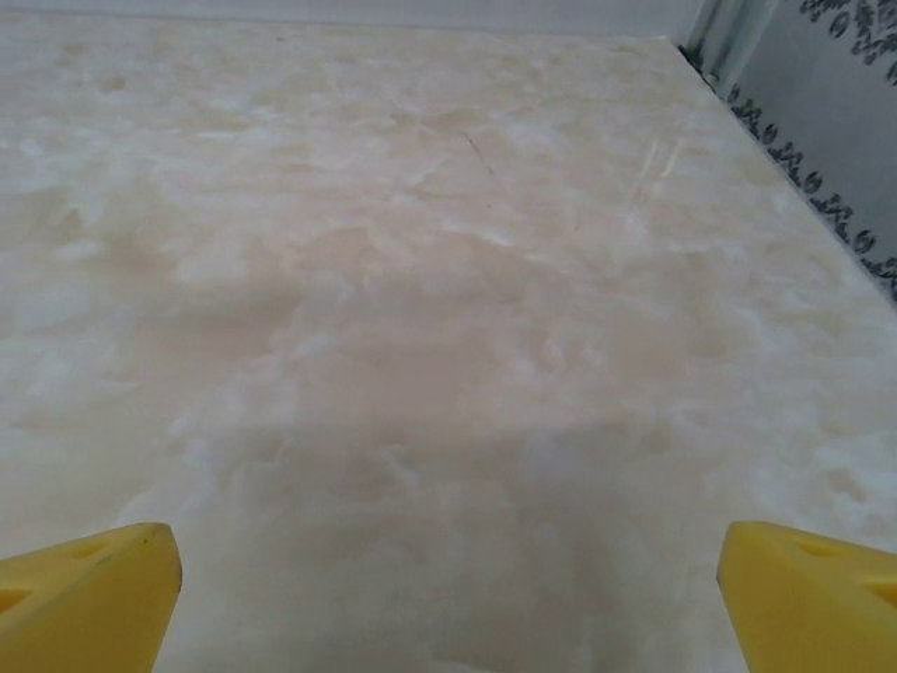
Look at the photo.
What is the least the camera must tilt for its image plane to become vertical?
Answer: roughly 51 deg
